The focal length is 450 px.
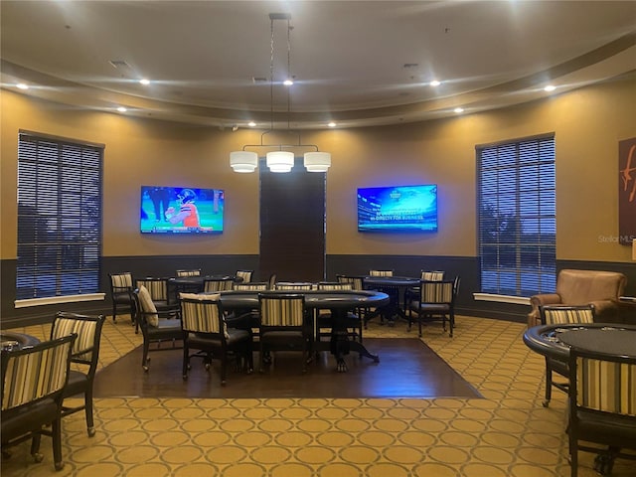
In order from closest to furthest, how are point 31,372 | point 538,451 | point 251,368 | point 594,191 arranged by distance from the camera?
1. point 31,372
2. point 538,451
3. point 251,368
4. point 594,191

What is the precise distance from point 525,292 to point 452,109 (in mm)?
3652

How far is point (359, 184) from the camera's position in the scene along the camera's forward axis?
991cm

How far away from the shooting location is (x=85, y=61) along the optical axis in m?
6.91

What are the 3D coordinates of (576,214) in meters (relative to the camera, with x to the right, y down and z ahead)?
(4.17, -0.39, 7.28)

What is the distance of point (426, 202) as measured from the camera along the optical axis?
9.26 metres

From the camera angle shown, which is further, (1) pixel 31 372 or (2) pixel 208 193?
(2) pixel 208 193

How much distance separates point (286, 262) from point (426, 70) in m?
4.96

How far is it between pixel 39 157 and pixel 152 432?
6477mm

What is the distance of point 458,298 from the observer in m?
8.98

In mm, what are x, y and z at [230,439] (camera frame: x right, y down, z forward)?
(-636, 1455, 3270)

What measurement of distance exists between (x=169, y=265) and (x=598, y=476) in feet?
27.0

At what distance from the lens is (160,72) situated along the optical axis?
7410mm

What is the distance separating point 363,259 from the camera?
9.87 meters

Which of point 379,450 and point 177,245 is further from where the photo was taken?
point 177,245

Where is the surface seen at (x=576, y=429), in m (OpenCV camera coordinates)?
(1.43, 1.06, 2.50)

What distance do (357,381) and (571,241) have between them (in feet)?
15.6

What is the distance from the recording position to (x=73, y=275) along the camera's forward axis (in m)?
8.41

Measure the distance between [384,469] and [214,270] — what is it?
7486 millimetres

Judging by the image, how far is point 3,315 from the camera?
7.35 meters

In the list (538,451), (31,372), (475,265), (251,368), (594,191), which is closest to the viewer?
(31,372)

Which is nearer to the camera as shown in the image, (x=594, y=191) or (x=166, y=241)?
(x=594, y=191)

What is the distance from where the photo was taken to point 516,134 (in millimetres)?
8211
